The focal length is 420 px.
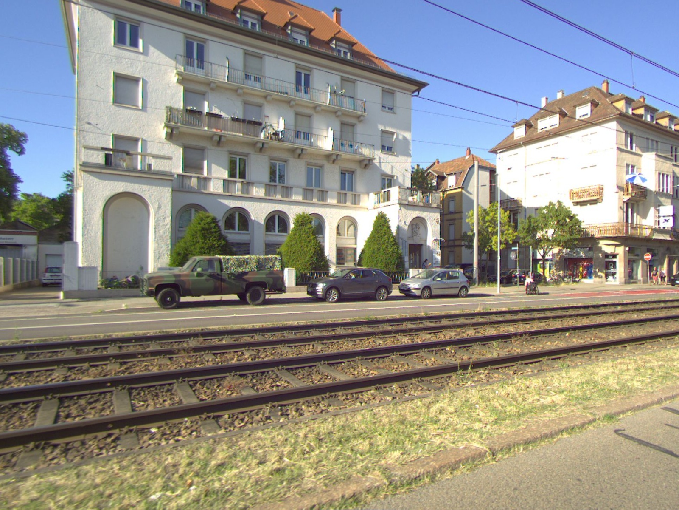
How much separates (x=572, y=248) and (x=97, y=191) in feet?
138

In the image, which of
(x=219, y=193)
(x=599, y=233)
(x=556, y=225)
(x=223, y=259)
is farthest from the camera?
(x=599, y=233)

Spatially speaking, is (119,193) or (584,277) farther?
(584,277)

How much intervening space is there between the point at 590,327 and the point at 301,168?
23.7 metres

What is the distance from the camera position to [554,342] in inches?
314

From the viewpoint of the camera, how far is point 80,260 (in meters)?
20.3

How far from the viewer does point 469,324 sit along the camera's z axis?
395 inches

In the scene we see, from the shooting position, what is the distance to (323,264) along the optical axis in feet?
81.0

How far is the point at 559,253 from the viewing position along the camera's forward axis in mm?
43705

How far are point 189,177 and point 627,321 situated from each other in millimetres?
23859

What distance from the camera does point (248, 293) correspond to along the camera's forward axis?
17.4 metres

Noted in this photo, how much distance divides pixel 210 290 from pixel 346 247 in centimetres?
1644

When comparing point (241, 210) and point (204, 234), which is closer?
point (204, 234)

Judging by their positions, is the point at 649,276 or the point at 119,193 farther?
the point at 649,276

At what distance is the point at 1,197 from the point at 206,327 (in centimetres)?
5962

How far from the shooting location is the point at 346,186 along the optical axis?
32101 mm

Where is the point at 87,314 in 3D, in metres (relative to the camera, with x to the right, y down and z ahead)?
(-7.58, 1.74, 13.00)

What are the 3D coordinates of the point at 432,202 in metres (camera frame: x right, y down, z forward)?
(6.83, -3.72, 30.50)

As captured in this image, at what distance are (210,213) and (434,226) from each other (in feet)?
53.1

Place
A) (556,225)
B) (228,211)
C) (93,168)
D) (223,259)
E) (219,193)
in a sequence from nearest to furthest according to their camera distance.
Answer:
(223,259) < (93,168) < (219,193) < (228,211) < (556,225)

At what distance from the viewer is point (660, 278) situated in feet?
132

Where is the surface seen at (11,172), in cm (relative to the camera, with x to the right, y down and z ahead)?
(-4174, -1005, 5546)

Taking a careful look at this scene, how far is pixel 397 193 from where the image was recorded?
95.6 feet
